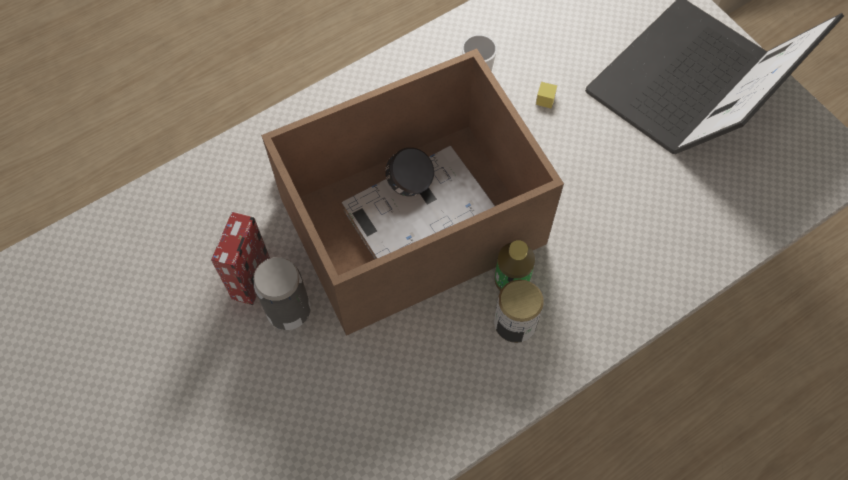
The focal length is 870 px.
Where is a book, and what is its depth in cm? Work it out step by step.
Location: (420, 212)
Endpoints: (359, 234), (472, 176)
Size in pixels = √((472 − 359)² + (234 − 176)²) = 127 px
Actual size ≈ 23.7 cm
Distance = focal length × actual size / size in pixels = 870 × 23.7 / 127 = 162.4 cm
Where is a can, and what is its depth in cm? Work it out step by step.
Location: (518, 311)
Endpoints: (497, 304), (538, 318)
Size in pixels = √((538 − 497)² + (318 − 304)²) = 43 px
Actual size ≈ 6.9 cm
Distance = focal length × actual size / size in pixels = 870 × 6.9 / 43 = 139.6 cm
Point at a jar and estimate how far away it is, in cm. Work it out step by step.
Location: (282, 293)
Endpoints: (260, 300), (304, 286)
Size in pixels = √((304 − 260)² + (300 − 286)²) = 46 px
Actual size ≈ 7.3 cm
Distance = focal length × actual size / size in pixels = 870 × 7.3 / 46 = 138.1 cm
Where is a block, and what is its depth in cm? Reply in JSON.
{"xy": [546, 94], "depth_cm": 168.8}
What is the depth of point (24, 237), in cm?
232.4
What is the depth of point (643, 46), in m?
1.76
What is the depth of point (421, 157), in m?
1.57
